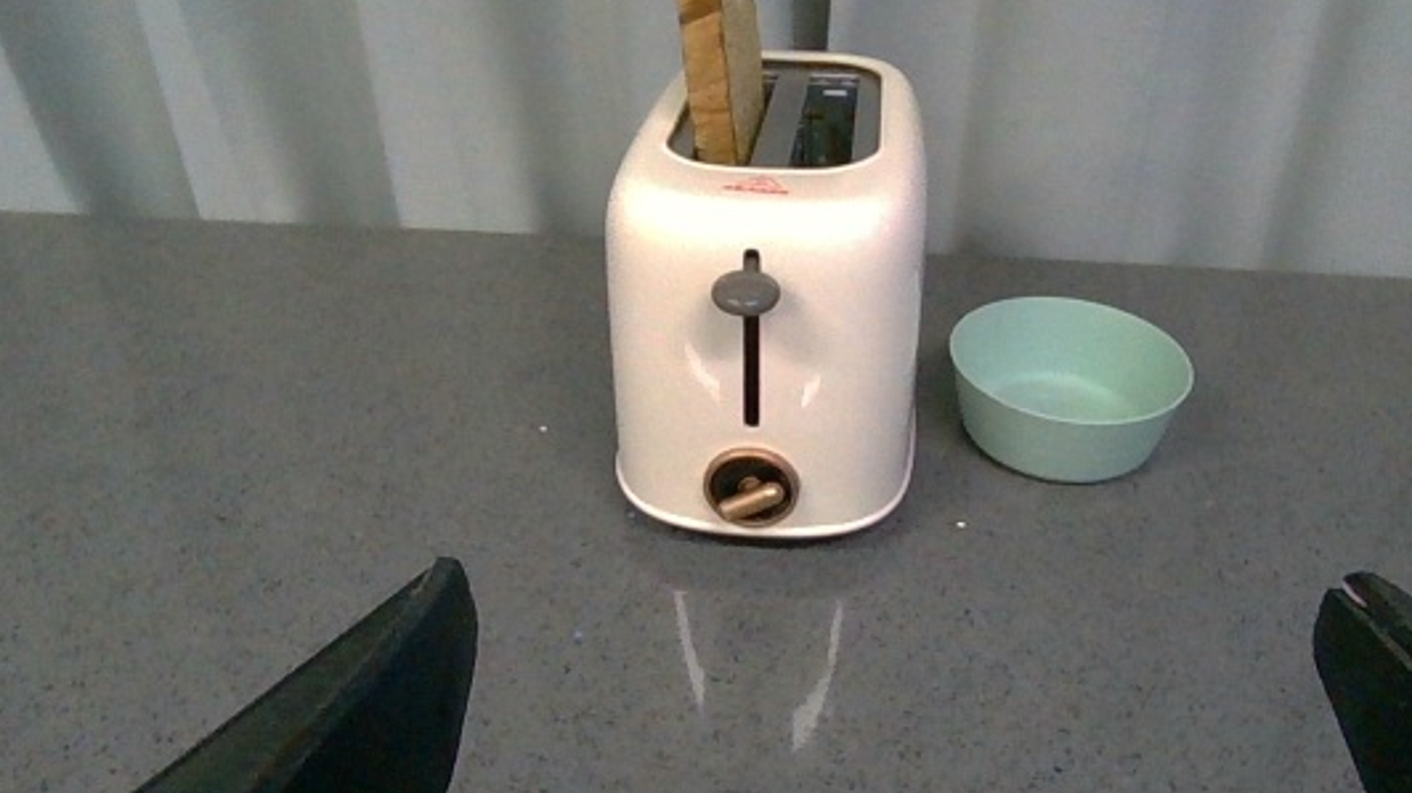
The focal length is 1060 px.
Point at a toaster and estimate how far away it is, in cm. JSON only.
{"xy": [760, 279], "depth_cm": 37.4}
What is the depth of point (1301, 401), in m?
0.589
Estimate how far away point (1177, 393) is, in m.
0.512
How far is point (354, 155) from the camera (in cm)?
74.2
